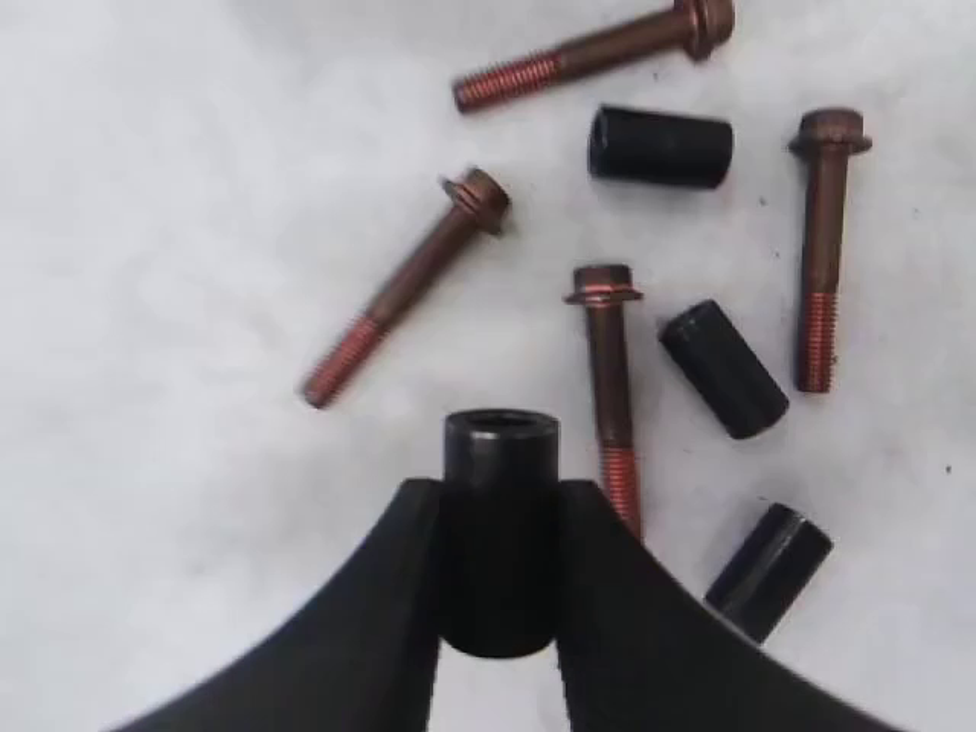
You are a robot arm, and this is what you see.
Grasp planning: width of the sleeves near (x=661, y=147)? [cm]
1.7 centimeters
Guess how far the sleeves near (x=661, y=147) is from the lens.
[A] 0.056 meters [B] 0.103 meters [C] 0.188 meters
C
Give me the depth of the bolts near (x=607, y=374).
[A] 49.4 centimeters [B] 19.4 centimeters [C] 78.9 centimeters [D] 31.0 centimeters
B
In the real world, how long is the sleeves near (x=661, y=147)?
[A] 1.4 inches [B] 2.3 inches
A
